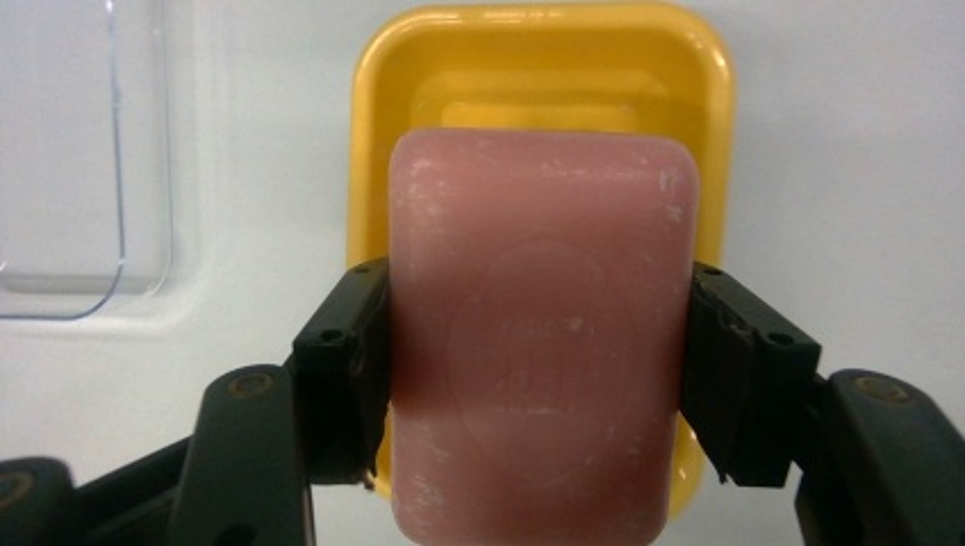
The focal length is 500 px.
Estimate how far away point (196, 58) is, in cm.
16.9
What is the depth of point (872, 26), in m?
0.137
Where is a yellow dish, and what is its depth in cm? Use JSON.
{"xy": [567, 67], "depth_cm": 13.2}
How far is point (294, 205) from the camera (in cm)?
16.8
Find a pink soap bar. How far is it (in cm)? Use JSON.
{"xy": [545, 219], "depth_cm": 7.0}
